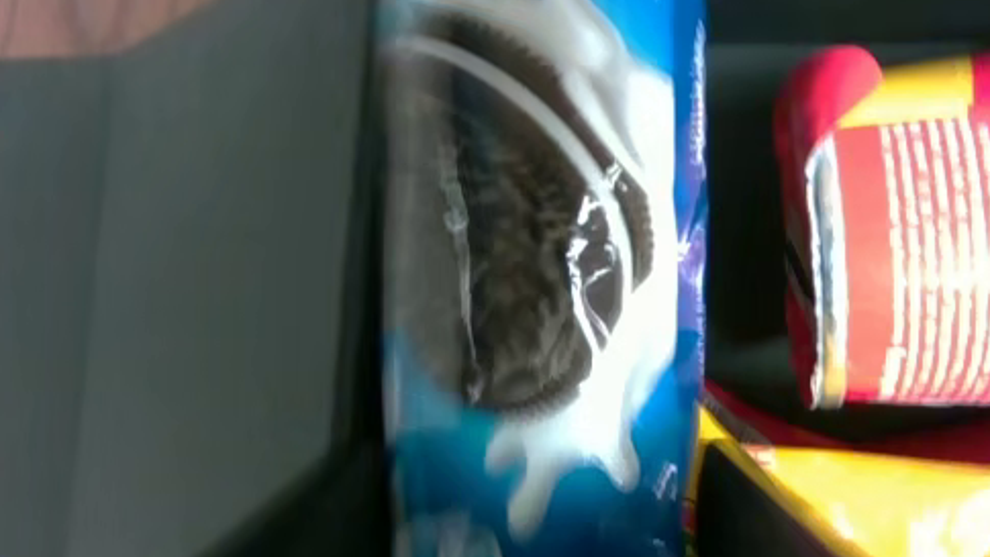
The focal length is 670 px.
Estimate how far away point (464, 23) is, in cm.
7.5
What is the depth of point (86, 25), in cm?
25.4
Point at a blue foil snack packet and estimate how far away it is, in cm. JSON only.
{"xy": [541, 62], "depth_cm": 7.3}
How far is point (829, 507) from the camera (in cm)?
11.1
